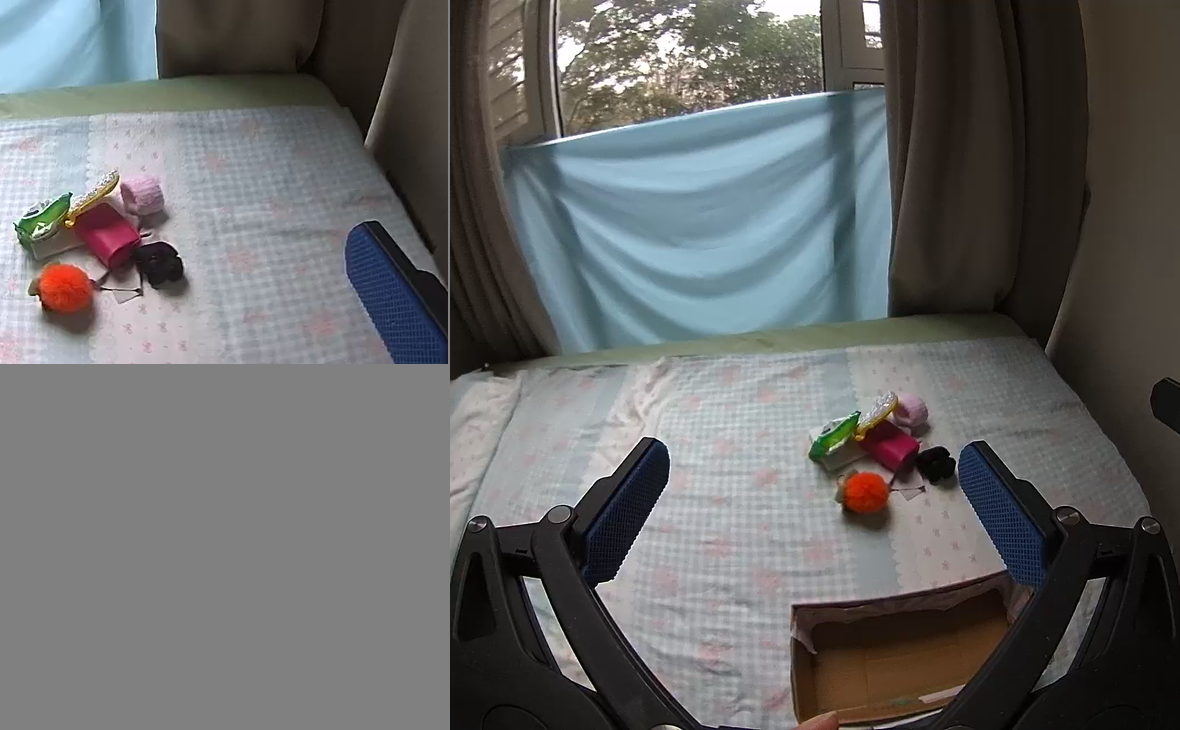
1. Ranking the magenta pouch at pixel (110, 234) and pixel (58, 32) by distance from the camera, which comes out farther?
pixel (58, 32)
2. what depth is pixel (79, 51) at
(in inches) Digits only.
42.1
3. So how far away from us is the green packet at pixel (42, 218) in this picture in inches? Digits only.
23.7
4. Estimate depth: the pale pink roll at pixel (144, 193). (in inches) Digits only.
26.0
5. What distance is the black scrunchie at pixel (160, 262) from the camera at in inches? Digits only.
23.4
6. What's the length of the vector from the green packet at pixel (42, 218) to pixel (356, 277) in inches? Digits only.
22.6
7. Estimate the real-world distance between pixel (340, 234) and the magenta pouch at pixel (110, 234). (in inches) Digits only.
14.5
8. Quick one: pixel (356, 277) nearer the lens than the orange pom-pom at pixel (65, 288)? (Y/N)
Y
